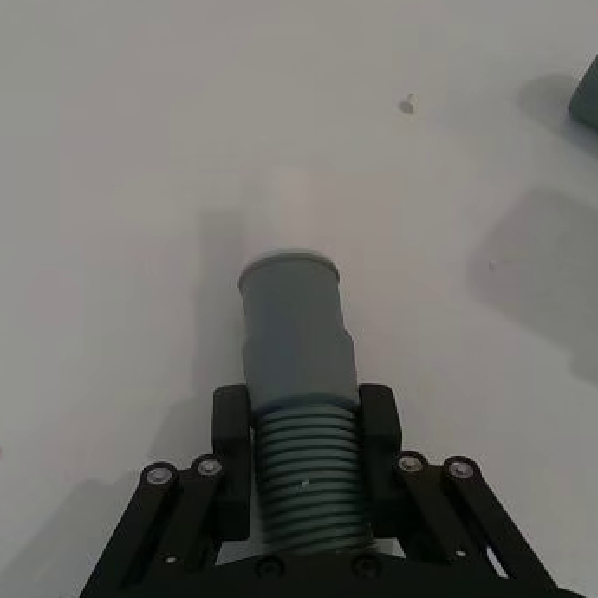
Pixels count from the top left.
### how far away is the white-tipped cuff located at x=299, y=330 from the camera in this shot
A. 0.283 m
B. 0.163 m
B.

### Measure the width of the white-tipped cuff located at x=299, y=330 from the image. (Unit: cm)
2.4 cm

